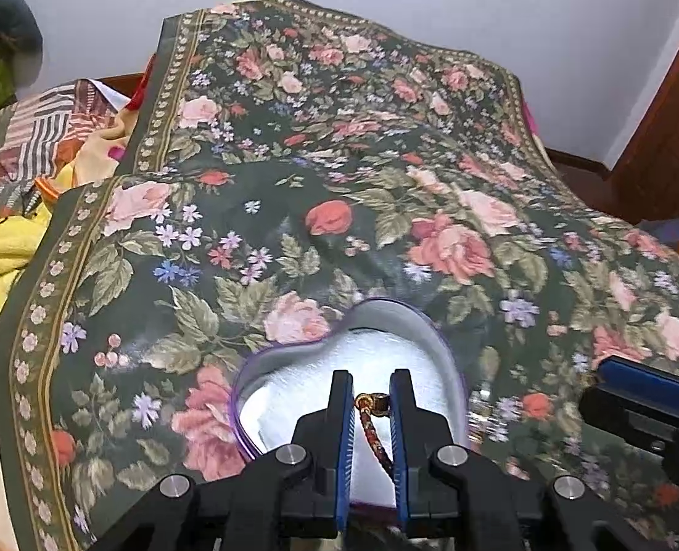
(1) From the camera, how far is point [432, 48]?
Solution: Approx. 685 millimetres
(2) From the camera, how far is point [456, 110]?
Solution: Approx. 617 millimetres
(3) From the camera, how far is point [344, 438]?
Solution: Approx. 86 millimetres
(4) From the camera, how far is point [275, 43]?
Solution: Approx. 528 millimetres
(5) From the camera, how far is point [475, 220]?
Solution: Approx. 262 millimetres
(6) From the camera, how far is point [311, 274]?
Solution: Approx. 212 millimetres
